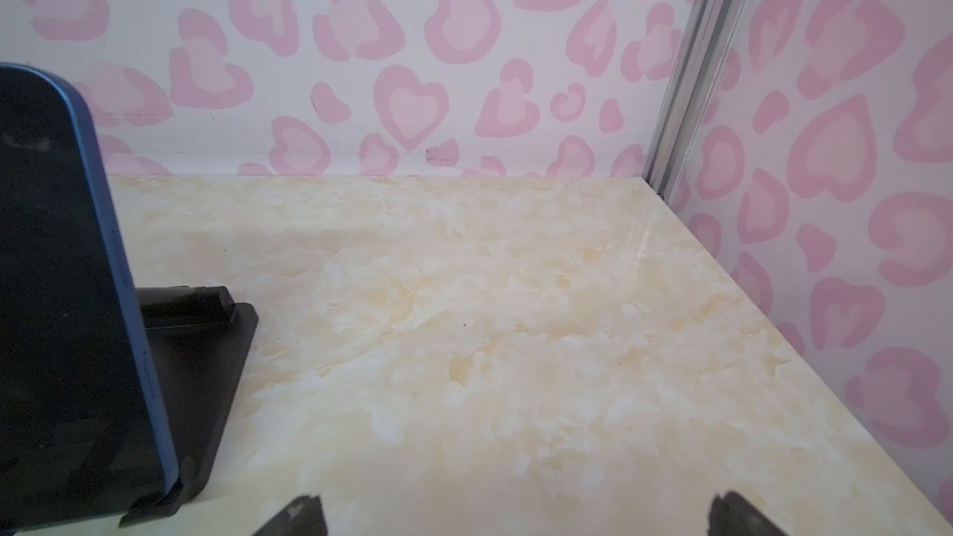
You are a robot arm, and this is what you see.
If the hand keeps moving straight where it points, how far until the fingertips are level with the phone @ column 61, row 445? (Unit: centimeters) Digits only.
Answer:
4.3
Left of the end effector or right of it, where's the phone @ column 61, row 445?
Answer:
left
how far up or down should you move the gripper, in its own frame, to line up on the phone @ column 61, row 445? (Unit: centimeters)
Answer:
2.3 down
